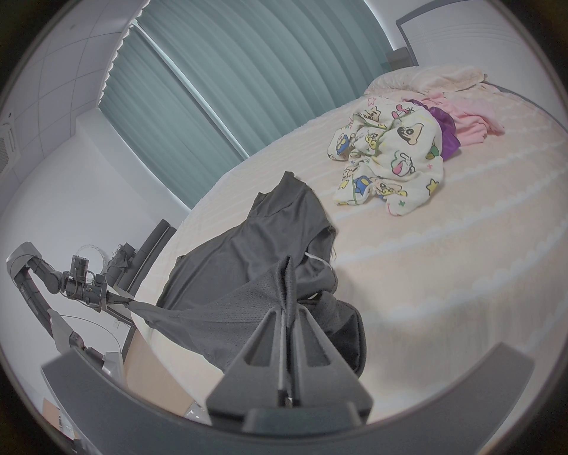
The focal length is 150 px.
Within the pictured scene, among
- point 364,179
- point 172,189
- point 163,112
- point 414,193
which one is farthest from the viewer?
point 172,189

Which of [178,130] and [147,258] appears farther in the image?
[147,258]

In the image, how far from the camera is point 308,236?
22.6 centimetres

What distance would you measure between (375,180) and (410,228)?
0.09 m

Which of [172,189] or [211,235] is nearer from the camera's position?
[211,235]

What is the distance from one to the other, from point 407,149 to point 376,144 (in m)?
0.05

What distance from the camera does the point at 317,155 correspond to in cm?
45.8

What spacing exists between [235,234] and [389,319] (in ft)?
1.18

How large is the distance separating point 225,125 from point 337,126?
1.38 metres

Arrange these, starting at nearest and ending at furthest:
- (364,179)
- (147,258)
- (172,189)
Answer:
1. (364,179)
2. (147,258)
3. (172,189)

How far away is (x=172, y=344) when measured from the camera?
0.24m

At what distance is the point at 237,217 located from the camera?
481 millimetres

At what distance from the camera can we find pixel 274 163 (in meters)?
0.68

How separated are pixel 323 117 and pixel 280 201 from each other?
87.6 cm

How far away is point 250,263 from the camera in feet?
0.89

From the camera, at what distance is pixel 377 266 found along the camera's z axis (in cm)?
15.6

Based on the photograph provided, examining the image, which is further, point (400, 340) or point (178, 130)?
point (178, 130)

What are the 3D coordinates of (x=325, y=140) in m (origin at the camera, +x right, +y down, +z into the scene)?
(0.157, -0.329, 0.522)

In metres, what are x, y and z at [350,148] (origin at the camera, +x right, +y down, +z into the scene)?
(0.150, -0.179, 0.308)

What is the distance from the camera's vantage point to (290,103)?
1187 millimetres

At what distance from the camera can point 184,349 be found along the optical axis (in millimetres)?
214

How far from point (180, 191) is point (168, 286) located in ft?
7.82

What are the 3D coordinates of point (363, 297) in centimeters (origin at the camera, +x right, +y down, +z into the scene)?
(8.4, 7.4, 14.4)
